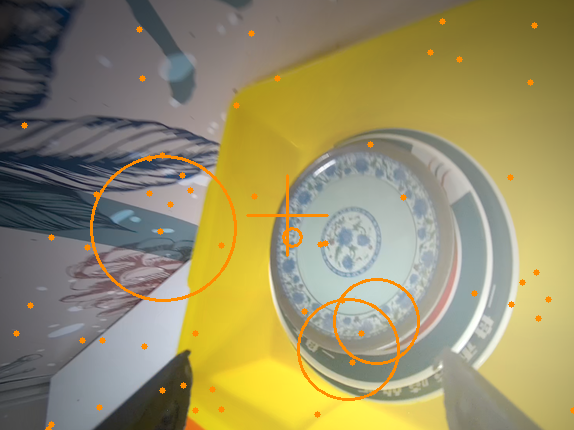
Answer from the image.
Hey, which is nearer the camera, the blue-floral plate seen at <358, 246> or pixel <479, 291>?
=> Pixel <479, 291>
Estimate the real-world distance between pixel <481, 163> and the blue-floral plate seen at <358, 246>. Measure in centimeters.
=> 11.1 cm
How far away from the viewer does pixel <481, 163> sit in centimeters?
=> 18.4 cm
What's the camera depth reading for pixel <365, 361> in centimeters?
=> 18.3 cm
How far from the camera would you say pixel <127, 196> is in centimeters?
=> 31.8 cm
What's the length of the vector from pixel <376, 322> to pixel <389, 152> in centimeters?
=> 11.9 cm
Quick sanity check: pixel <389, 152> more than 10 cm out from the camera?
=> Yes
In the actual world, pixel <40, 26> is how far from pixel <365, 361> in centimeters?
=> 29.9 cm
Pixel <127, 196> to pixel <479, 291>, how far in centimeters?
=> 34.7 cm
